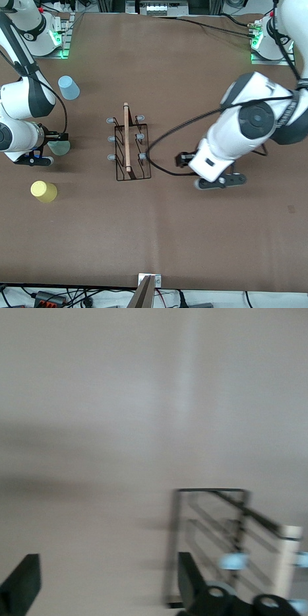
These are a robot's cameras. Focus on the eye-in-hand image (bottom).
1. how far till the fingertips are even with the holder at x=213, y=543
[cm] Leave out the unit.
29.5
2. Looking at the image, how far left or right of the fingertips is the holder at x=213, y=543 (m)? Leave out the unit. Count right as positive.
0.170
